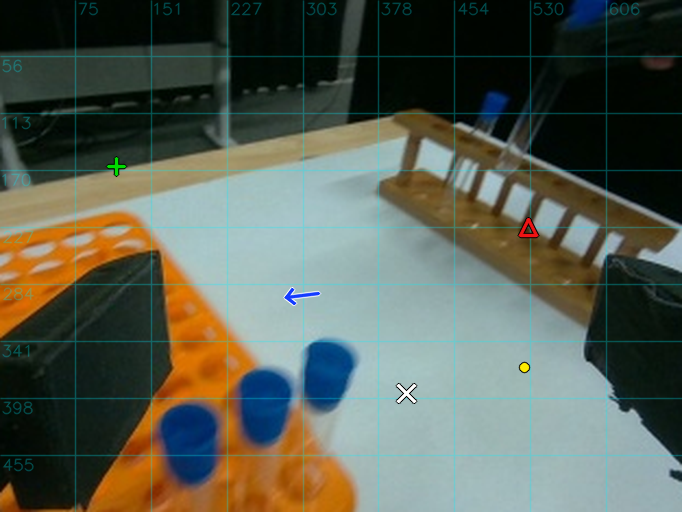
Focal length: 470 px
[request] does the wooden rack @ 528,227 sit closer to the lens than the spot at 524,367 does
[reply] no
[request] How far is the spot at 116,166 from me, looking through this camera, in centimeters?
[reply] 169.3cm
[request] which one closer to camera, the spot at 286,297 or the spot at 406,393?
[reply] the spot at 406,393
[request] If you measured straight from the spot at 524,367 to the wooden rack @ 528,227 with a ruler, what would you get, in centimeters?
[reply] 15.8cm
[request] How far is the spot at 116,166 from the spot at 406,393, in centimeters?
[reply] 169.2cm
